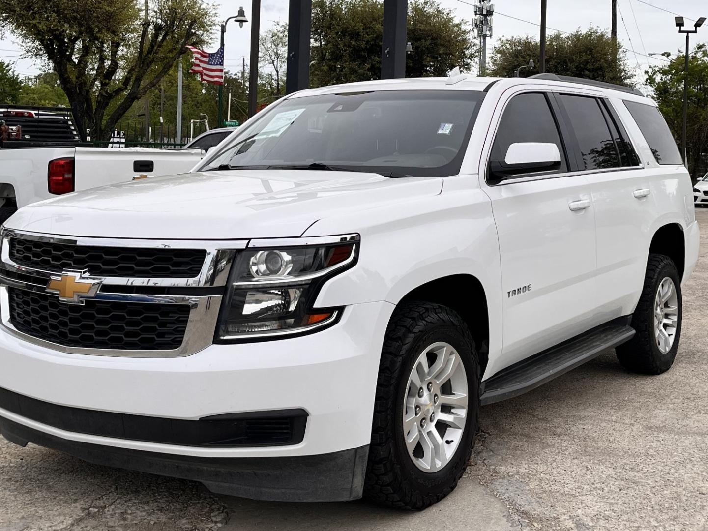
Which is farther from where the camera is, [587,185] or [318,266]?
[587,185]

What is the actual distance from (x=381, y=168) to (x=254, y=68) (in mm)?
16521

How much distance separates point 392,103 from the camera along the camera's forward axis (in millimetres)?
4773

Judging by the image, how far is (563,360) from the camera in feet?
15.3

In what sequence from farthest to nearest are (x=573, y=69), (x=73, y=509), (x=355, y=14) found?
1. (x=573, y=69)
2. (x=355, y=14)
3. (x=73, y=509)

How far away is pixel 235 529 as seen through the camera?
3.48m

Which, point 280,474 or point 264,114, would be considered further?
point 264,114

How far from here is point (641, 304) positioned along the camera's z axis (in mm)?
5601

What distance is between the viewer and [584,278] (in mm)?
4778

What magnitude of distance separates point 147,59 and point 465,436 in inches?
1055

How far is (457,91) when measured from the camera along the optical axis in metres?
4.67

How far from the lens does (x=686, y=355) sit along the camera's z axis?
21.5ft

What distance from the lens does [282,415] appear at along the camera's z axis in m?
3.07

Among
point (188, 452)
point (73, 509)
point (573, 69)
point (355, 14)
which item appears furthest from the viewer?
point (573, 69)

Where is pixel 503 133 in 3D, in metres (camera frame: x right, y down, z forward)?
(0.75, -0.66, 4.47)

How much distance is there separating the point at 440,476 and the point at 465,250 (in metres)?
0.93

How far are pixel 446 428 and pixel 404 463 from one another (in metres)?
0.43

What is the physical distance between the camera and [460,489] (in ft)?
12.7

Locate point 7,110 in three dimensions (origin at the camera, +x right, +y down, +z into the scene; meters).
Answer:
(-3.95, -1.76, 10.52)

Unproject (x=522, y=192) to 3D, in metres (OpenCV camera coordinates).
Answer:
(0.80, -0.35, 4.27)

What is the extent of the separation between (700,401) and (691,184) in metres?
1.77

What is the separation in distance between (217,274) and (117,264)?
388 mm

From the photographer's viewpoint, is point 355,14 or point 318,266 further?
point 355,14
